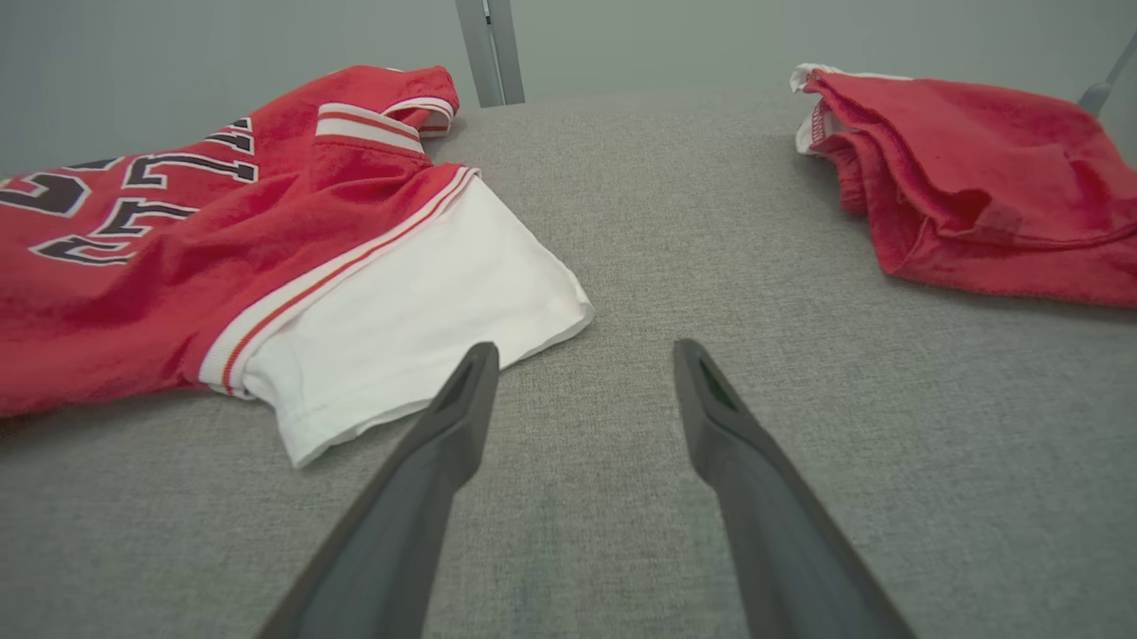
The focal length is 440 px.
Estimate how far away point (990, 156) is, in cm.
17.5
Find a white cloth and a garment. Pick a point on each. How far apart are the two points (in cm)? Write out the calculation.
White cloth: pixel (467, 285), depth ≈ 19.3 cm
Garment: pixel (199, 256), depth ≈ 18.1 cm
Difference across the image ≈ 11.1 cm
Depth difference = 19.3 − 18.1 = 1.2 cm
Distance = √(difference across the image² + depth difference²) = √(11.1² + 1.2²) = 11.2 cm
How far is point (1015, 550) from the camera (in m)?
0.120
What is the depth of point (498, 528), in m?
0.138
